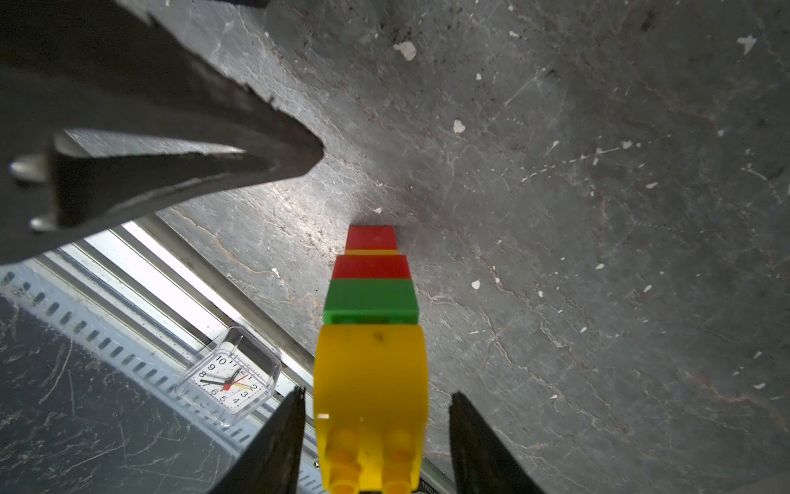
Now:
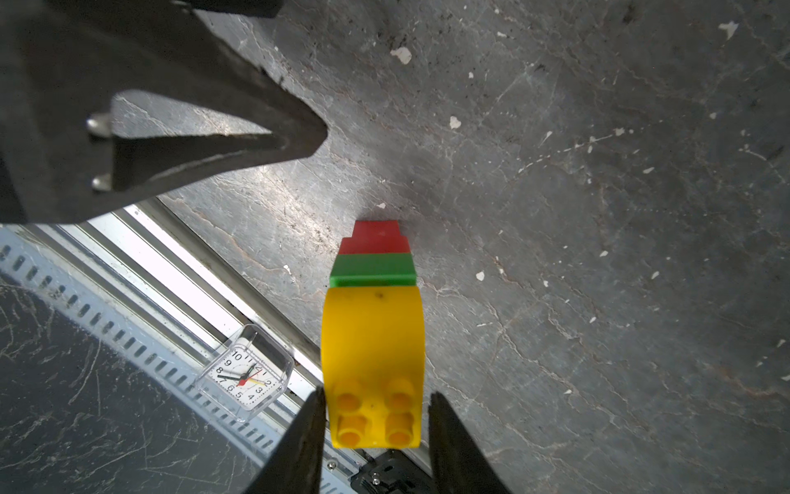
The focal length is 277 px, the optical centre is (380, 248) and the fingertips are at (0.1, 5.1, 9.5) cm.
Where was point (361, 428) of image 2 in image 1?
[355, 479]
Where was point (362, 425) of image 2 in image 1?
[356, 475]
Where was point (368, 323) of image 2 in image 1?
[366, 368]
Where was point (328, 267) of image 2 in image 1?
[320, 273]
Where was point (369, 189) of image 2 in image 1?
[365, 193]
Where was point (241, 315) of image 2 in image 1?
[226, 317]
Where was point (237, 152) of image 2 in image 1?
[217, 176]
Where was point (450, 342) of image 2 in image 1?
[442, 348]
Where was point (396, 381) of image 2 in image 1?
[394, 433]
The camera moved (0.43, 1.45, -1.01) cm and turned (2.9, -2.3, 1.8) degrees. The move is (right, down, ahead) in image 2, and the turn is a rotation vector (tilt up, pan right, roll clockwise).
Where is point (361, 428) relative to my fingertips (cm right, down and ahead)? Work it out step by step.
In image 1: (355, 479)
Lens distortion: small
Corrected for the turn = (355, 479) rotated by (-2.9, 2.3, -1.8) degrees = (373, 504)
Shift in y = 504 − 428 = 76 px
Pixels from centre = 504 − 248 = 256 px
Depth = (focal length × move down − pixels from centre × move ahead) ÷ shift = (277 × 1.45 − 256 × (-1.01)) ÷ 76 = (401.65 − (-258.56)) ÷ 76 = 660.21 ÷ 76 = 8.7 cm
Right of the camera ≈ -0.6 cm
Down from the camera ≈ 5.3 cm
Offset = (right, down, depth) − fingertips = (-0.6, 5.3, 8.7) − (0.1, 5.1, 9.5) = (-0.7, 0.2, -0.8) cm
Is that point where the fingertips would close? yes
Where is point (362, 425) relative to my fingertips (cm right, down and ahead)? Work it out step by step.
In image 1: (356, 475)
Lens distortion: small
Corrected for the turn = (356, 475) rotated by (-2.9, 2.3, -1.8) degrees = (374, 499)
Shift in y = 499 − 425 = 74 px
Pixels from centre = 499 − 248 = 251 px
Depth = (focal length × move down − pixels from centre × move ahead) ÷ shift = (277 × 1.45 − 251 × (-1.01)) ÷ 74 = (401.65 − (-253.51)) ÷ 74 = 655.16 ÷ 74 = 8.9 cm
Right of the camera ≈ -0.6 cm
Down from the camera ≈ 5.3 cm
Offset = (right, down, depth) − fingertips = (-0.6, 5.3, 8.9) − (0.1, 5.1, 9.5) = (-0.7, 0.2, -0.6) cm
Is that point where the fingertips would close? yes
